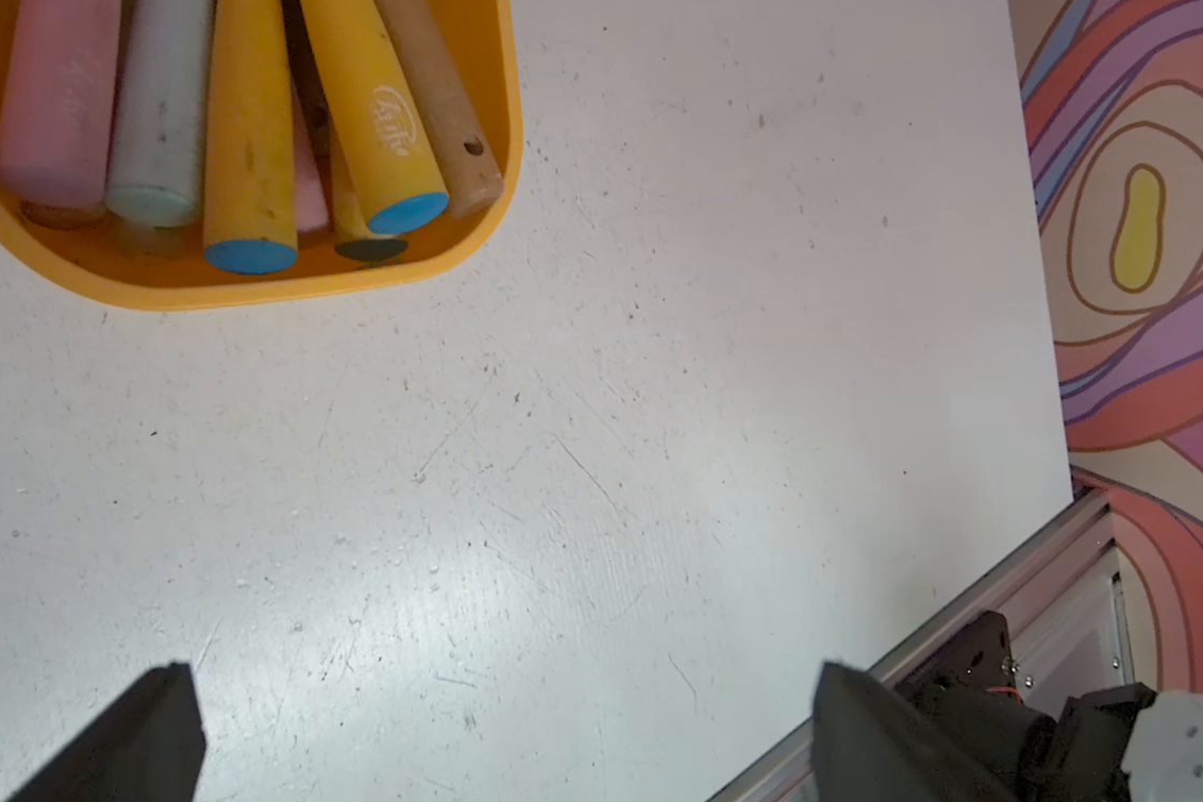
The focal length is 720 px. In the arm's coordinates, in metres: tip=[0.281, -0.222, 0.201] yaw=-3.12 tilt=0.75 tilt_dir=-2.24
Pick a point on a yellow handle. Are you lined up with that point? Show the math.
Yellow handle: pixel (394, 169)
Going straight down, the gripper lands at: (230, 499)
Offset right in the image ~ 0.025 m
Offset up in the image ~ 0.095 m
Image right, in the arm's axes = (cos(yaw), sin(yaw)) = (cos(-3.12), sin(-3.12)) = (-1.000, -0.022)
Image up, in the arm's axes = (-sin(yaw), cos(yaw)) = (0.022, -1.000)
Move = offset right * image right + offset up * image up = 0.025 * (-1.000, -0.022) + 0.095 * (0.022, -1.000) = (-0.023, -0.096) m
Target = tip + move = (0.281, -0.222) + (-0.023, -0.096) = (0.258, -0.318) m
Distance to move = sqrt((-0.023)**2 + (-0.096)**2) = 0.099 m
Lined up (within 0.02 m)? 0.099 >= 0.02, so no
